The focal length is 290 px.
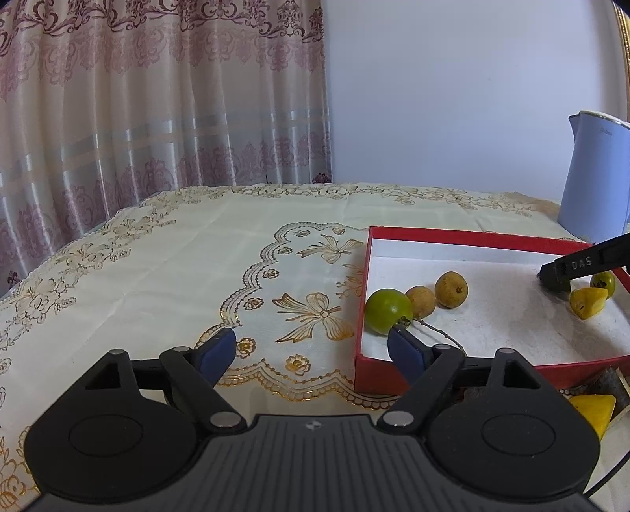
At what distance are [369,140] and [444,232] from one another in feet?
3.331

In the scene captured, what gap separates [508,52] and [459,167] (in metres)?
0.533

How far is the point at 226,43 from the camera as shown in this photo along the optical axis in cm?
72.4

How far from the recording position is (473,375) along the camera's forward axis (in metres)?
0.084

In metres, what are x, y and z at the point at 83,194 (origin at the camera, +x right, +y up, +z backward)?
(-0.585, 0.171, -0.569)

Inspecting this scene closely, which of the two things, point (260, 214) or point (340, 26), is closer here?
point (260, 214)

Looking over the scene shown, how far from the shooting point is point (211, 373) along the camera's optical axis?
106 mm

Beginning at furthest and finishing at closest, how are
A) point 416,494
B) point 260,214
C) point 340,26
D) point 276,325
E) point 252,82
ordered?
1. point 340,26
2. point 252,82
3. point 260,214
4. point 276,325
5. point 416,494

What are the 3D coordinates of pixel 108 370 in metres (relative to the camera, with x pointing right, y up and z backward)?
(-0.068, -0.036, -0.076)

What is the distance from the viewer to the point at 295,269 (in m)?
0.308

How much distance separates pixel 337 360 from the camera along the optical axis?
0.197 meters

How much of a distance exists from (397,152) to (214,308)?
1.109 metres

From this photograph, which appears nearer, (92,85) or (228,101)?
(92,85)

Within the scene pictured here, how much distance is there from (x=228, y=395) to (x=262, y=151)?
1.015m

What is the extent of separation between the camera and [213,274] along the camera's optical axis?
1.004 feet

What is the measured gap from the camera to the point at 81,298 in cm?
26.3

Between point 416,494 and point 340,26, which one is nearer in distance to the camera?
point 416,494

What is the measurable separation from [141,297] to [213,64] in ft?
2.703

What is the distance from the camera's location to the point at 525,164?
0.867 m

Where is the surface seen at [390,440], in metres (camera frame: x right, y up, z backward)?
(0.016, -0.038, -0.052)

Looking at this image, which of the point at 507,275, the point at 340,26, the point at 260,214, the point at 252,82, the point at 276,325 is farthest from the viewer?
the point at 340,26

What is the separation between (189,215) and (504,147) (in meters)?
1.088

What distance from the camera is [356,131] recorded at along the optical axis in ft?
3.907
